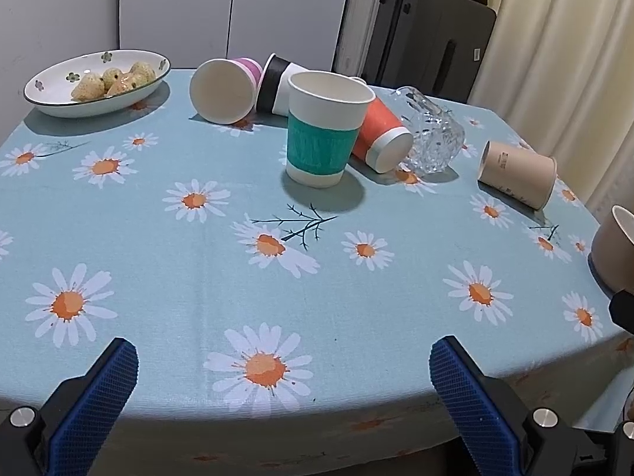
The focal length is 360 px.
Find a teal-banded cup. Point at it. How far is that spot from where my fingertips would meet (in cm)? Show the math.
Where the fingertips would meet: pixel (286, 335), depth ≈ 13.1 cm
Teal-banded cup: pixel (328, 103), depth ≈ 26.6 cm
Forward = object depth − fingertip depth = 26.6 − 13.1 = 13.5 cm
Right of the fingertips ≈ 3.3 cm
Down from the fingertips ≈ -14.1 cm
Straight-line distance = √(forward² + right² + down²) = √(13.5² + 3.3² + (-14.1)²) = 19.8 cm
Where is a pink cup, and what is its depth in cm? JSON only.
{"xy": [224, 87], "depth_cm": 37.3}
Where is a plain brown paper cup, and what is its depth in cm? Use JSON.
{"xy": [517, 172], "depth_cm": 35.3}
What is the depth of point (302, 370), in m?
0.204
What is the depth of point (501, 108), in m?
1.100
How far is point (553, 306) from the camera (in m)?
0.268
